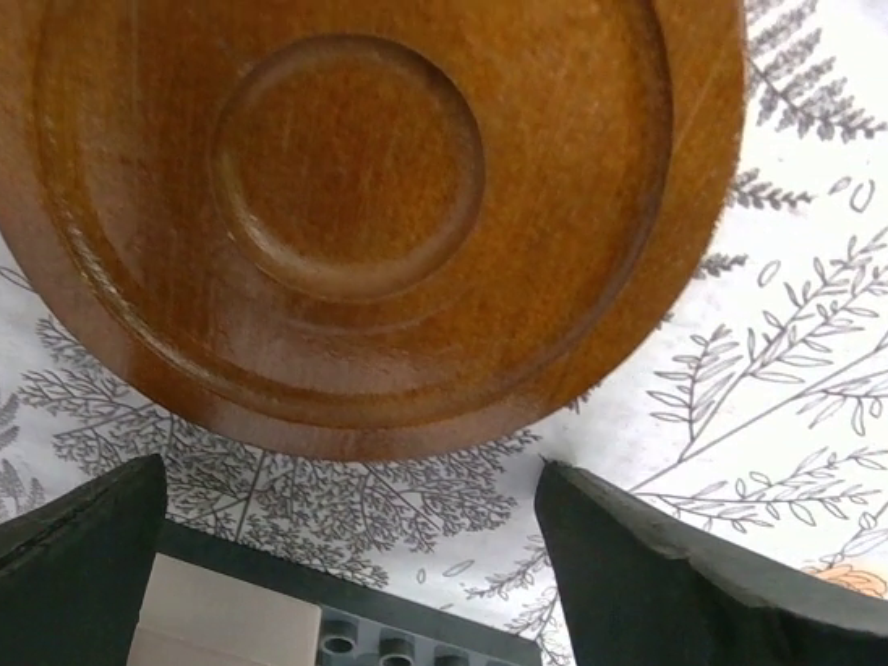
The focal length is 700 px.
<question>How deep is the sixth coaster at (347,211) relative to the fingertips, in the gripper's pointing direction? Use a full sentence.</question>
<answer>The approach-axis offset between the TCP and the sixth coaster at (347,211) is 1 cm.</answer>
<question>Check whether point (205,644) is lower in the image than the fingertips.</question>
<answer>Yes.</answer>
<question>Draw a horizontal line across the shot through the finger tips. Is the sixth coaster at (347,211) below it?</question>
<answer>No.</answer>
